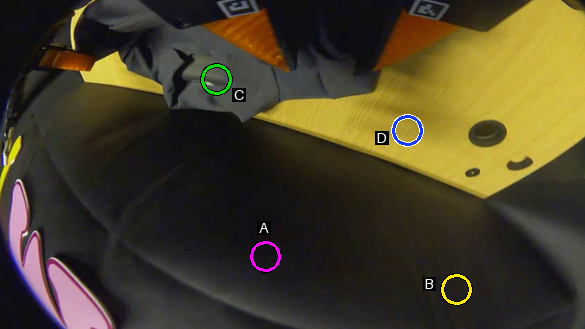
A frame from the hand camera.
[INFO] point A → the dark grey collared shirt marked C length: 23.8 centimeters.
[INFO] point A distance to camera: 15.7 centimeters.
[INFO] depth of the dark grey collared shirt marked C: 25.5 centimeters.
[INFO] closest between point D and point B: Point B.
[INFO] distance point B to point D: 22.8 centimeters.
